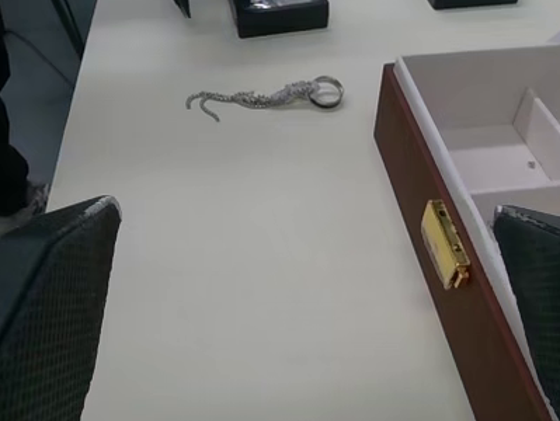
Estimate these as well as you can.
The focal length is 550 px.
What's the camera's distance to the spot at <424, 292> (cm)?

25.5 centimetres.

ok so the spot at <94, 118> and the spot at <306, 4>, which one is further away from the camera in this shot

The spot at <306, 4>.

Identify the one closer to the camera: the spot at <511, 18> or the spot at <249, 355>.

The spot at <249, 355>.

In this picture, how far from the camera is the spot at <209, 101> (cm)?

34.9 centimetres.

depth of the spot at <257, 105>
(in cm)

34.6 centimetres.

